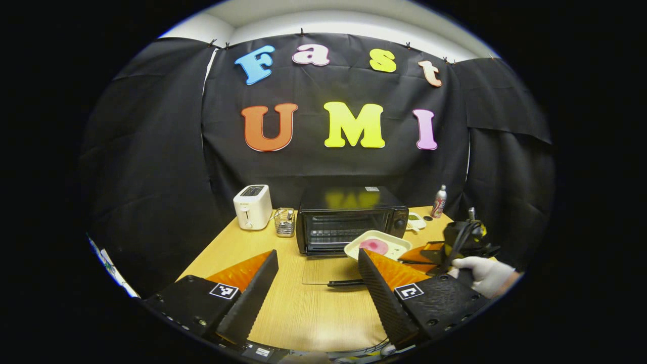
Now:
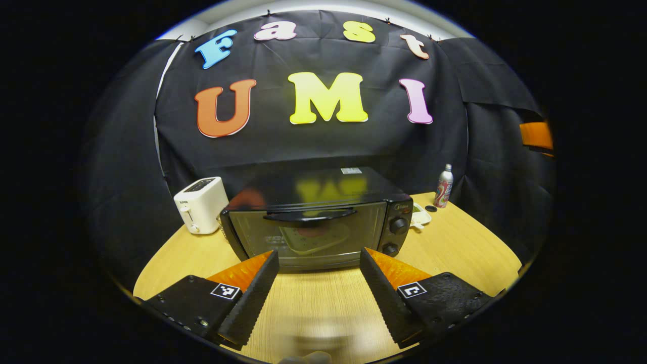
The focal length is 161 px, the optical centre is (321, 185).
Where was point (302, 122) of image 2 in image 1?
[334, 146]
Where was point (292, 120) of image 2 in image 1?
[326, 144]
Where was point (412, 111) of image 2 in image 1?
[421, 139]
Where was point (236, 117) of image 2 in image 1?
[281, 136]
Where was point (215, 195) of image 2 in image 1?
[266, 199]
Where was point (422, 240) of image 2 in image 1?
[418, 240]
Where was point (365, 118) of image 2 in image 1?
[382, 145]
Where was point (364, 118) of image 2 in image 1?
[381, 144]
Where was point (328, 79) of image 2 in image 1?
[356, 109]
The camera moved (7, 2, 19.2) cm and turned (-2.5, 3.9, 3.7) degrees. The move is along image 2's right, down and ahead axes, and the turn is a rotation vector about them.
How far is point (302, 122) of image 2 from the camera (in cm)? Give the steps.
Match in image 1: (334, 146)
Lens distortion: too large to triangulate
Estimated depth ≈ 57.7 cm
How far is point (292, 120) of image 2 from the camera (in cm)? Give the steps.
Match in image 1: (326, 144)
Lens distortion: too large to triangulate
Estimated depth ≈ 56.9 cm
